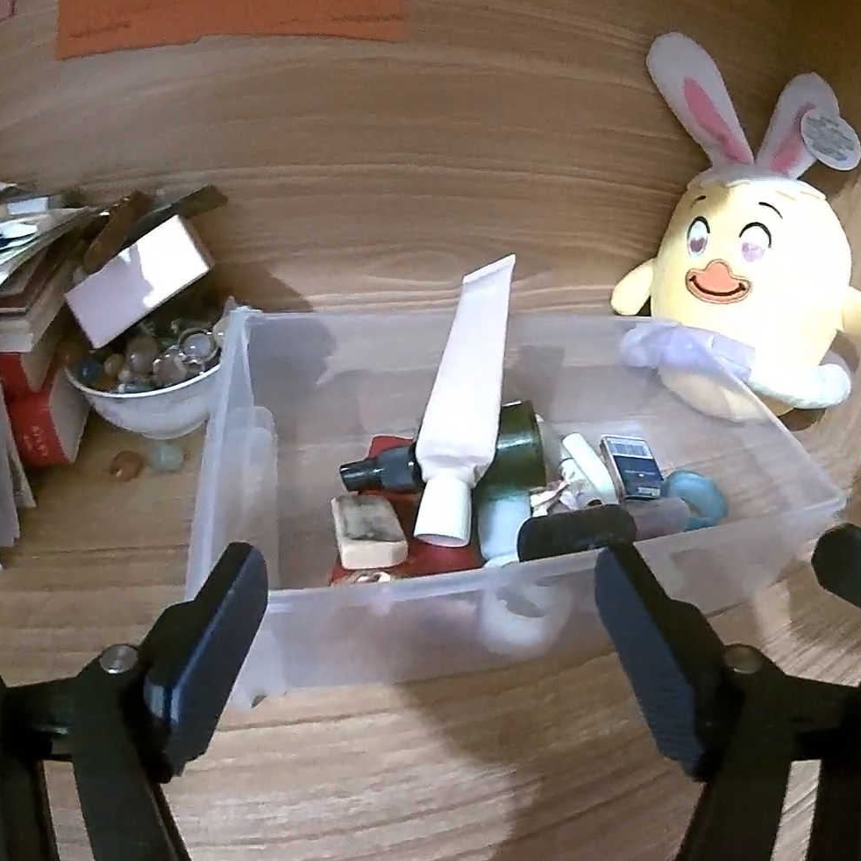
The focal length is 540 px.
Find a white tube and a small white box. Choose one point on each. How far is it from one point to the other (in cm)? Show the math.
White tube: at (454, 451), depth ≈ 21.9 cm
Small white box: at (167, 257), depth ≈ 23.1 cm
Difference across the image ≈ 16.4 cm
Depth difference = 23.1 - 21.9 = 1.2 cm
Distance = √(difference across the image² + depth difference²) = √(16.4² + 1.2²) = 16.4 cm
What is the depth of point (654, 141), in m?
0.340
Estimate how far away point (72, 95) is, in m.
0.215
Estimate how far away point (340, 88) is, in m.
0.269
